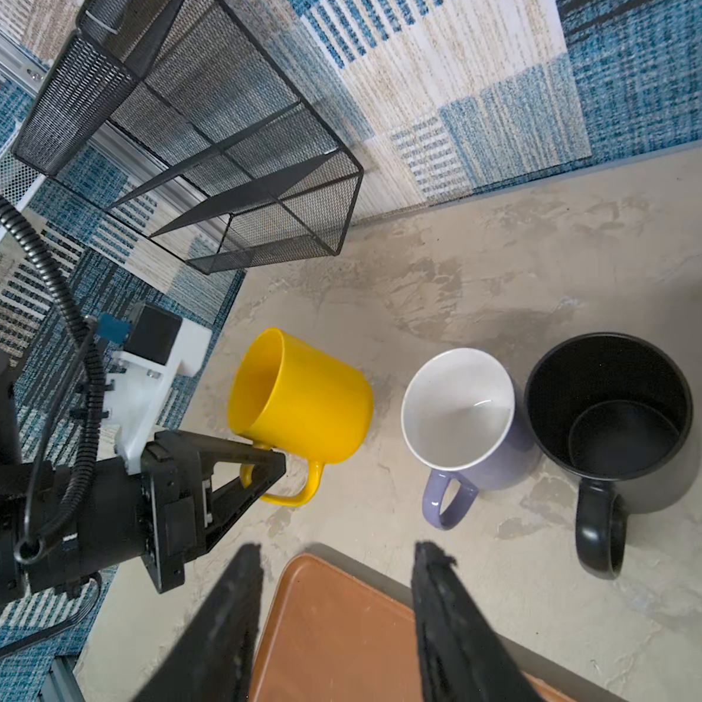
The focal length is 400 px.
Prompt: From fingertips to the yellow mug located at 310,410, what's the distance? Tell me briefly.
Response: Estimated at 19.1 cm.

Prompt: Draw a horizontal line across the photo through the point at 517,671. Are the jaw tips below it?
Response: No.

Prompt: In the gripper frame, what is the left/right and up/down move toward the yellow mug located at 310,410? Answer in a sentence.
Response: The alignment correction needed for the yellow mug located at 310,410 in gripper coordinates is 1.6 cm to the left and 8.1 cm down.

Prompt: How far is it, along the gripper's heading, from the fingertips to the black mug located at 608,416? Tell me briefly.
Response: Still 17.8 cm.

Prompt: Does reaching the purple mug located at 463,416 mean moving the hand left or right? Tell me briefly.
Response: The purple mug located at 463,416? right.

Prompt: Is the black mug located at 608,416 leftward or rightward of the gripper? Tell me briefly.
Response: Right for the black mug located at 608,416.

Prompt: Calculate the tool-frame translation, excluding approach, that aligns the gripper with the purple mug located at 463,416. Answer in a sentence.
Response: Move the gripper 12.0 cm to the right and 13.4 cm down.

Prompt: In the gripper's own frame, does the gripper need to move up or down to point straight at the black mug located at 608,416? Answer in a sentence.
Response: In the tool frame, pointing straight at the black mug located at 608,416 requires the gripper to move down.

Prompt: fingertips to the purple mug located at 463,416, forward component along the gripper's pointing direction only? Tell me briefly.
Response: 23.6 cm in the pointing direction.

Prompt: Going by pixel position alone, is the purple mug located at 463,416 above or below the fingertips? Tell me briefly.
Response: In the photo, the purple mug located at 463,416 is above the fingertips.

